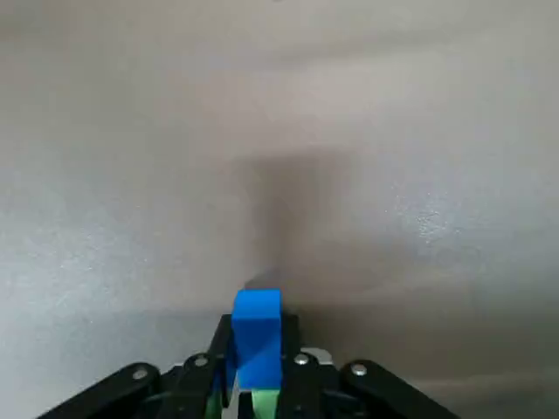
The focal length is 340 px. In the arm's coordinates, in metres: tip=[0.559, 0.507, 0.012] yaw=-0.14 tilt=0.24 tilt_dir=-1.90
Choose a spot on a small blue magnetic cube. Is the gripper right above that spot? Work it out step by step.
Small blue magnetic cube: pixel (257, 310)
Where the gripper would land: (262, 329)
Error right in the picture: about 0.001 m
Error up in the picture: about 0.023 m
Picture right, in the arm's axes = (cos(yaw), sin(yaw)) = (cos(-0.14), sin(-0.14)) = (0.990, -0.140)
Picture up, in the arm's axes = (-sin(yaw), cos(yaw)) = (0.140, 0.990)
Move = error right * picture right + error up * picture up = 0.001 * (0.990, -0.140) + 0.023 * (0.140, 0.990) = (0.004, 0.023) m
Goal = tip + move = (0.559, 0.507) + (0.004, 0.023) = (0.563, 0.530) m
Distance to move = sqrt(0.004^2 + 0.023^2) = 0.023 m
Lined up (within 0.02 m)? 0.023 >= 0.02, so no
